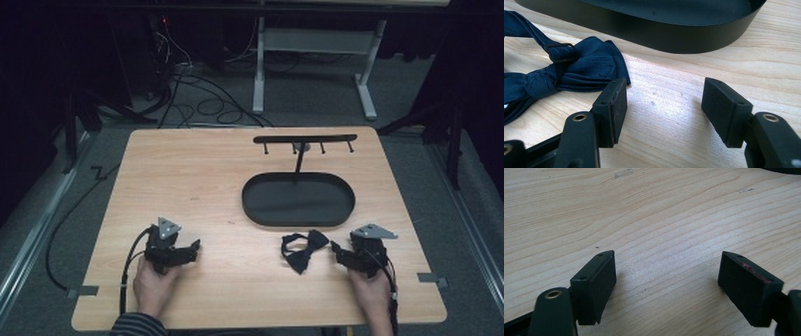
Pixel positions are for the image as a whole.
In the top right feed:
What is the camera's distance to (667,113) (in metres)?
0.107

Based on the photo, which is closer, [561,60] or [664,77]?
[561,60]

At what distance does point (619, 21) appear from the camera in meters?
0.122

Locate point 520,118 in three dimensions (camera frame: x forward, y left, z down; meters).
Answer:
(0.105, 0.091, 0.024)

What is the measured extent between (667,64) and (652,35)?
2.6 centimetres

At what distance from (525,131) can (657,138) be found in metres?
0.088

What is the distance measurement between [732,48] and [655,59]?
7.0cm

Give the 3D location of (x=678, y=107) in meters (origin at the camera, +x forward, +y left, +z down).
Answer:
(0.109, -0.019, 0.017)

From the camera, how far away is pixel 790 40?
0.141 metres

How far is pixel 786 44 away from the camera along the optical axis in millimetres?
138

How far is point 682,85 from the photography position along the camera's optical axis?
0.118 m

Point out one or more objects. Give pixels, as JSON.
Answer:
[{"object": "bow tie", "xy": [575, 67]}]

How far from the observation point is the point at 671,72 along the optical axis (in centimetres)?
12.4

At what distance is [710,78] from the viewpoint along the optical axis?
0.091 metres

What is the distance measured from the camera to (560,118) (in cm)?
10.5

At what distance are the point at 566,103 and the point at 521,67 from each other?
5.7 cm

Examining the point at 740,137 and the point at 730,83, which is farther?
the point at 730,83

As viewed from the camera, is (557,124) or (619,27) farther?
(619,27)
